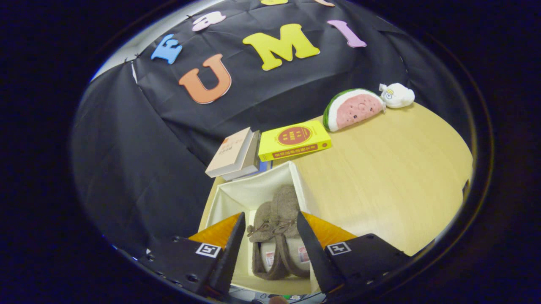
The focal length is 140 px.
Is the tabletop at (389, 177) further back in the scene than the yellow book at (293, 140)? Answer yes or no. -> No.
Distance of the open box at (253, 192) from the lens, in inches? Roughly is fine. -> 13 inches.
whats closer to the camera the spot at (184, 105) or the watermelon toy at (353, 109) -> The watermelon toy at (353, 109).
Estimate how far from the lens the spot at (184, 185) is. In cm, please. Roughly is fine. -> 76 centimetres.
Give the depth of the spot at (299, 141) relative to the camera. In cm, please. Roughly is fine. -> 50 centimetres.
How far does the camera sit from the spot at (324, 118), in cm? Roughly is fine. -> 53 centimetres.
